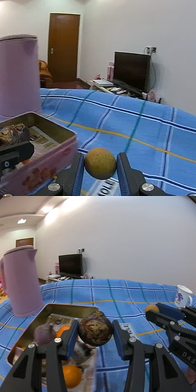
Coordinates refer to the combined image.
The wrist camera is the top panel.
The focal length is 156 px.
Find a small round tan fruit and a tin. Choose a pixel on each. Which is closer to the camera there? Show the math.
Small round tan fruit: pixel (100, 163), depth: about 11.5 cm
Tin: pixel (46, 160), depth: about 20.1 cm
Comparison: 11.5 < 20.1
Closer: small round tan fruit
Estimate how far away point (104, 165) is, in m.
0.11
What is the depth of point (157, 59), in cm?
164.5
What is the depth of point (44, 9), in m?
3.34
